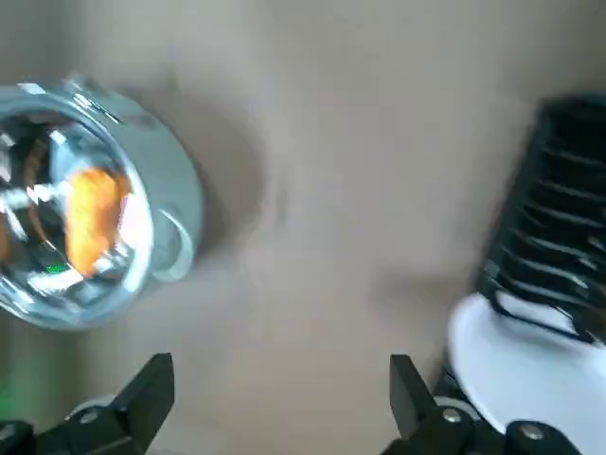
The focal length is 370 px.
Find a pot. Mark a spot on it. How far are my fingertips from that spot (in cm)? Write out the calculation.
Where the fingertips would meet: pixel (284, 357), depth: about 15.6 cm
Pot: pixel (169, 175), depth: about 40.3 cm
Forward = object depth - fingertip depth = 40.3 - 15.6 = 24.7 cm
Right of the fingertips: about -14.0 cm
Down from the fingertips: about -11.3 cm
Total distance = sqrt(forward^2 + right^2 + down^2) = sqrt(24.7^2 + (-14.0)^2 + (-11.3)^2) = 30.6 cm
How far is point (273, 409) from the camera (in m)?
0.522
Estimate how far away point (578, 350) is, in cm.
39.2
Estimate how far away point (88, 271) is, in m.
0.443
